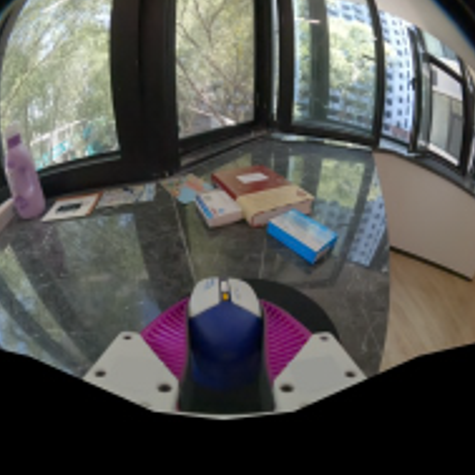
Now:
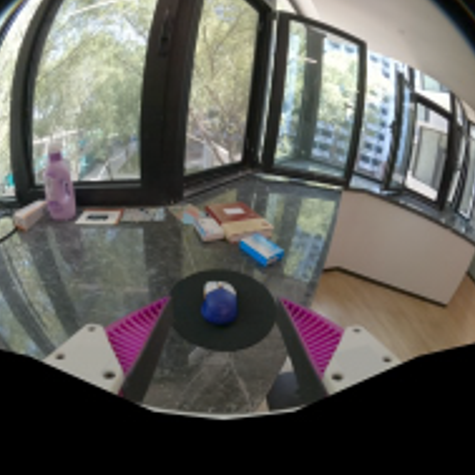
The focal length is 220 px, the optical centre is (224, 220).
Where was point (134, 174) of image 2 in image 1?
[113, 145]
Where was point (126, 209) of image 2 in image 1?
[106, 192]
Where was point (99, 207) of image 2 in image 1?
[73, 194]
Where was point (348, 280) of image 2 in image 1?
hidden
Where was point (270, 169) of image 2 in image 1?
[288, 128]
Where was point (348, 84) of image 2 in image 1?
[363, 34]
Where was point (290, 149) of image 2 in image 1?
[309, 104]
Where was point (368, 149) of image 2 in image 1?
[391, 107]
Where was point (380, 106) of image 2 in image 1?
[397, 64]
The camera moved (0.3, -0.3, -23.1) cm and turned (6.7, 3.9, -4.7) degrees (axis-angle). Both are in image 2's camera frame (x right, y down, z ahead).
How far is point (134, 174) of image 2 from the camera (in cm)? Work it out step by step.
In image 1: (113, 145)
Lens distortion: too large to triangulate
Depth by eye ~ 77.9 cm
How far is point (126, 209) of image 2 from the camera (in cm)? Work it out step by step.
In image 1: (106, 192)
Lens distortion: too large to triangulate
Depth by eye ~ 75.5 cm
